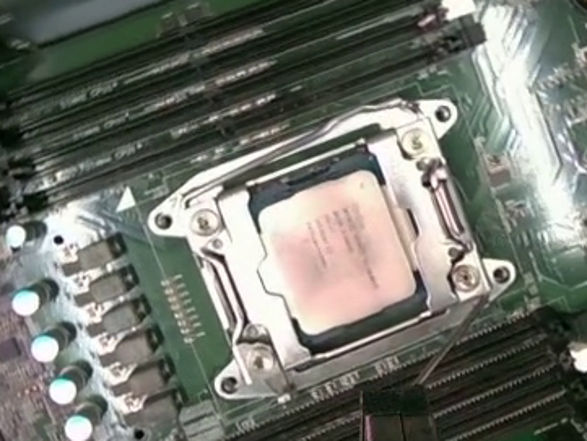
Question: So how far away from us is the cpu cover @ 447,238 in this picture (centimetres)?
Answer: 20.1

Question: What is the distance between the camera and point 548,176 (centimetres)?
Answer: 20.5

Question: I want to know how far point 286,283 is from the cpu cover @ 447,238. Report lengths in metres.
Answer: 0.052

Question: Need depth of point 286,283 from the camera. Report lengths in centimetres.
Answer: 20.1

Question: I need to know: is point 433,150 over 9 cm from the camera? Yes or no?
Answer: yes

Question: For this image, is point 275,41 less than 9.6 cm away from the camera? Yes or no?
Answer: no

